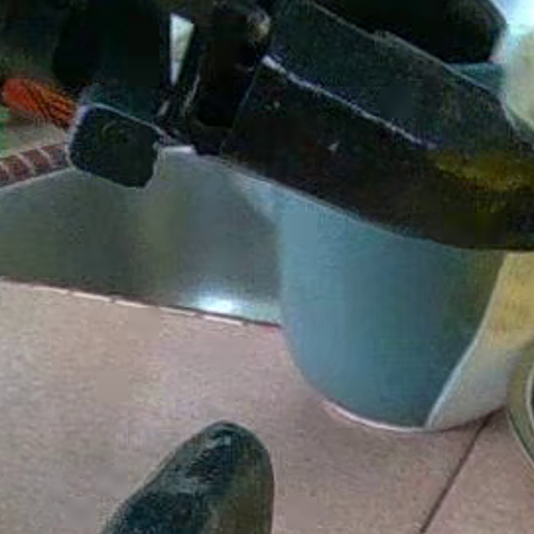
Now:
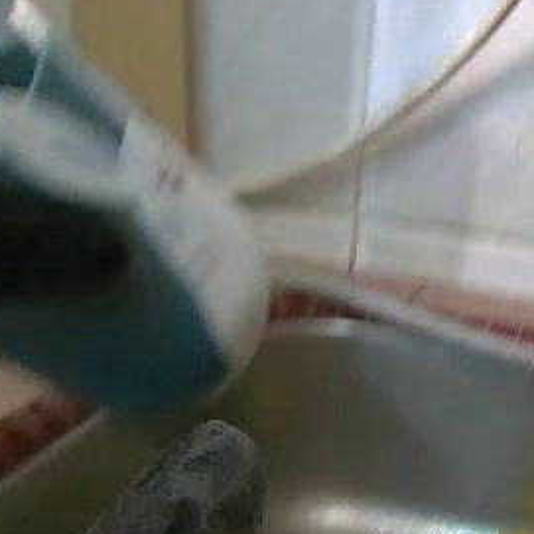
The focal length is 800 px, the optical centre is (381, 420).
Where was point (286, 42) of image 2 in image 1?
out of view
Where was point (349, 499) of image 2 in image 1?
[239, 292]
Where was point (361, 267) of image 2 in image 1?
hidden
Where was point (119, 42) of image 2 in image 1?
out of view
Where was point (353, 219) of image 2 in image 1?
hidden
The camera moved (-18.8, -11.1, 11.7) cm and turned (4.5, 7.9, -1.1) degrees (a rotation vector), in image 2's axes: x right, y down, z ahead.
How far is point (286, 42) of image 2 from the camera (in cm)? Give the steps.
In image 1: out of view, so can't triangulate
Depth: about 53.1 cm
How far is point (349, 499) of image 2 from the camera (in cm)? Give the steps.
In image 1: (239, 292)
Lens distortion: small
Without the rotation = (239, 292) rotated by (-4.5, -7.9, 1.1) degrees = (126, 349)
Shift in x = 126 - 349 = -223 px
Pixels from centre = 126 - 381 = -255 px
Depth = (focal length * move right - pixels from centre * move ahead) / shift = (800 * (-18.8) - (-255) * 11.7) / (-223) = (-15040 - (-2983.5)) / (-223) = -12056.5 / (-223) = 54.1 cm
